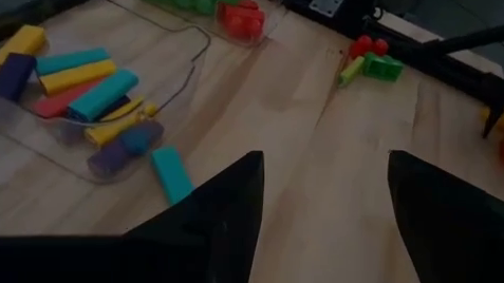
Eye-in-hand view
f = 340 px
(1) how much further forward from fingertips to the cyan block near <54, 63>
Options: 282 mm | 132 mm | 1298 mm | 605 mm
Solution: 282 mm
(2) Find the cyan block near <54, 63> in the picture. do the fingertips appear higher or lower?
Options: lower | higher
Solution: lower
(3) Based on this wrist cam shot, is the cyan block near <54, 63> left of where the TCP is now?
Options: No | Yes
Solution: Yes
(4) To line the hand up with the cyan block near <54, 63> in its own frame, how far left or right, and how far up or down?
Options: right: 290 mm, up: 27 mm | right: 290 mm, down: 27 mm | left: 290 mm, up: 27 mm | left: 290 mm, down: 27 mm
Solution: left: 290 mm, down: 27 mm
